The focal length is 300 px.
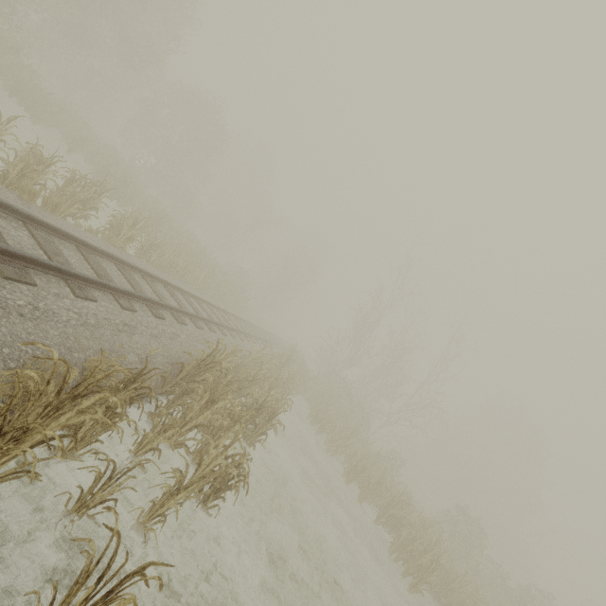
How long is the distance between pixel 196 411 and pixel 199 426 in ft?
0.93

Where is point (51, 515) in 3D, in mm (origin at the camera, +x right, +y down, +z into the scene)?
(-3029, 2561, 3650)

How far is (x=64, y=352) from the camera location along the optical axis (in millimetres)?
4422

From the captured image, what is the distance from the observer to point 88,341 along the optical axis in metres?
5.07

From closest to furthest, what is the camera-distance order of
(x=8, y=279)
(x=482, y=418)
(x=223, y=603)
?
(x=8, y=279) < (x=223, y=603) < (x=482, y=418)

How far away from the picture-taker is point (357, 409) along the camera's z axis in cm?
2505

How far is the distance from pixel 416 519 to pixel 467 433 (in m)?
33.7

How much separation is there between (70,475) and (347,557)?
333 inches

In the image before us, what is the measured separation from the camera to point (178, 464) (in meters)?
6.17

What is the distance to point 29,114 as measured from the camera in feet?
54.7

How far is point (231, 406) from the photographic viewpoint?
6.27m

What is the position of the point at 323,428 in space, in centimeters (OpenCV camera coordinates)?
(110, 681, 1644)

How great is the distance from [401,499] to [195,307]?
505 inches

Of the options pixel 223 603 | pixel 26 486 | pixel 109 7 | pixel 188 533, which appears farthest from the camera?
pixel 109 7

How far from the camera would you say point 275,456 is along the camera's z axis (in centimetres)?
1034

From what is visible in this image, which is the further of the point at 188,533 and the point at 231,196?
the point at 231,196

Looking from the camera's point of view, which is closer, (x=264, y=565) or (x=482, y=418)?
(x=264, y=565)

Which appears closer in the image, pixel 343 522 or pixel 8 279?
pixel 8 279

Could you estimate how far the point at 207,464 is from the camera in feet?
17.0

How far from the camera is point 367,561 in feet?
32.7
